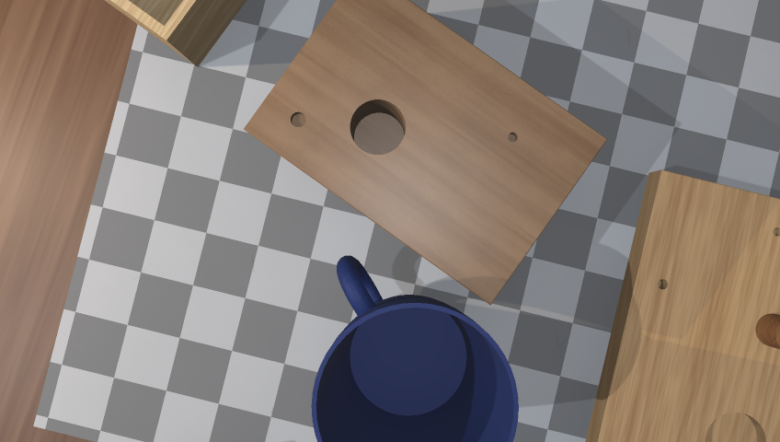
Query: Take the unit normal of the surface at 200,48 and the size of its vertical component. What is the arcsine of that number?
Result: around 0 deg
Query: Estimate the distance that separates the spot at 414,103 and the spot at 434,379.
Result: around 165 mm
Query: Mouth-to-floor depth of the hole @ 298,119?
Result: around 4 mm
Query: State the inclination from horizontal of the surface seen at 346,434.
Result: around 86 deg
